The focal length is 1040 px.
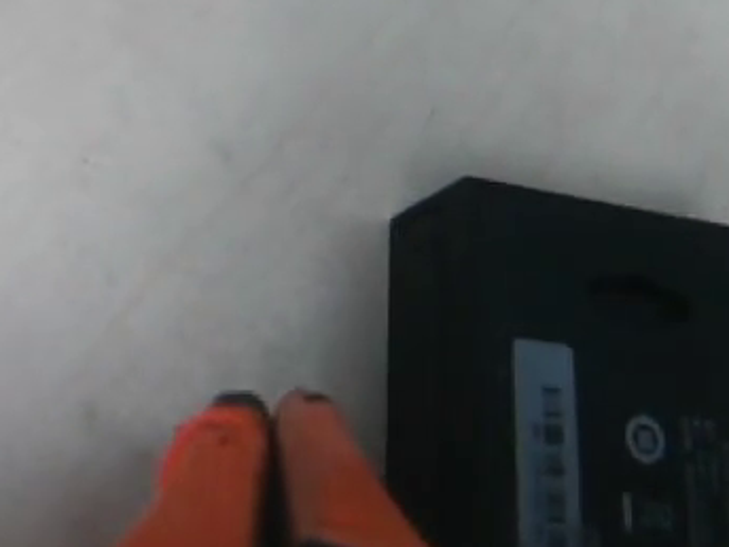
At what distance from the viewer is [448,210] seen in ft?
0.48

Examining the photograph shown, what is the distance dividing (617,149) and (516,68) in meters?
0.02

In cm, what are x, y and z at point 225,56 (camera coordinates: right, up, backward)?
(-2.2, 3.4, -15.9)

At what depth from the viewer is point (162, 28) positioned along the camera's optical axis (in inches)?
6.12

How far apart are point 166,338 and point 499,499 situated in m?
0.05

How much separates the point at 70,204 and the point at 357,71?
5.4 cm

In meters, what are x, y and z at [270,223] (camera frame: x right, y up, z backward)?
(-0.014, 0.007, -0.157)

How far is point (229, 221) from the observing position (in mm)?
154

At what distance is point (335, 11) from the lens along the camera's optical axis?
0.17 meters

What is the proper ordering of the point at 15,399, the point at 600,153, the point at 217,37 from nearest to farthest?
the point at 15,399 → the point at 217,37 → the point at 600,153

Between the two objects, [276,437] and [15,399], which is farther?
[15,399]

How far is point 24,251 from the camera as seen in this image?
138mm

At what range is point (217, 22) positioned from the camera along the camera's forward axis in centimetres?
16.0

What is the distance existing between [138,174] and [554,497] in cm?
7.1

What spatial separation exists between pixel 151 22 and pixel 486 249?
0.06 m

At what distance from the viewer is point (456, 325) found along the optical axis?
0.459 feet

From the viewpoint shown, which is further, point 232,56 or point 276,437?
point 232,56

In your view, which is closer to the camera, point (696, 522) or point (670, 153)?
point (696, 522)

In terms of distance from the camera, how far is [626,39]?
0.20m

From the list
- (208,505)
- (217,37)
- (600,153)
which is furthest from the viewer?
(600,153)

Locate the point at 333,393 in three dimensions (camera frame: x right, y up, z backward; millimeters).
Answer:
(-5, -17, -155)

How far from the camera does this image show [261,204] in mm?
157
